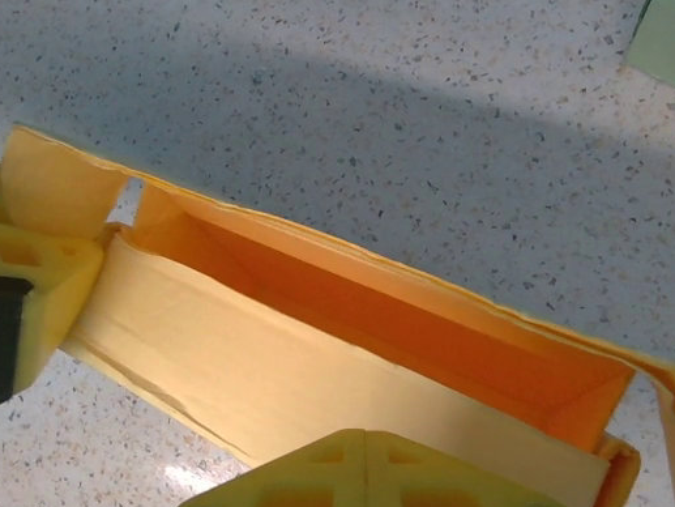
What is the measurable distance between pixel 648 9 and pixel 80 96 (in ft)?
0.948

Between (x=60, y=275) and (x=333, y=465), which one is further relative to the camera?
(x=60, y=275)

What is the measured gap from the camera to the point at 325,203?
243 mm

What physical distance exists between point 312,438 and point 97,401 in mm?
180

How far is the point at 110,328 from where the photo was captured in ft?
0.469

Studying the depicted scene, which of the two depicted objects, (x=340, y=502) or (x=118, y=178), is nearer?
(x=340, y=502)

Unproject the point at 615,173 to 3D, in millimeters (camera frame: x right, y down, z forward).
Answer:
(115, -33, 207)

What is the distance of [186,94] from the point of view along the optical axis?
28.0cm

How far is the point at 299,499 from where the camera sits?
0.232 ft

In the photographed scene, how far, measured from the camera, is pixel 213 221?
0.523ft

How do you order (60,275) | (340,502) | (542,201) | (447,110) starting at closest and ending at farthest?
(340,502), (60,275), (542,201), (447,110)

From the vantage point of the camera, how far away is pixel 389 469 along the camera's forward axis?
73 millimetres

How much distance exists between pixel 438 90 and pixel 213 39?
12.9 cm

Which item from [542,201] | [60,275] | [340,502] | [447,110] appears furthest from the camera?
[447,110]

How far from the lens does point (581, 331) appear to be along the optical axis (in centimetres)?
19.9

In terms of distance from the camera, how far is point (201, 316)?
13.8 centimetres

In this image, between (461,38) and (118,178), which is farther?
(461,38)

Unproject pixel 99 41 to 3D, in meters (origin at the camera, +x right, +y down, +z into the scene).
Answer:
(-0.139, -0.124, 0.307)

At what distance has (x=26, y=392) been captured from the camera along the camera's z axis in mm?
273

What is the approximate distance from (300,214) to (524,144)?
106 millimetres

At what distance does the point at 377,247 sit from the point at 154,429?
0.454 feet

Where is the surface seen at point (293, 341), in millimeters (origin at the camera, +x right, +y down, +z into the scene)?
(-11, 22, 129)

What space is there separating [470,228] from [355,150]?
0.066 meters
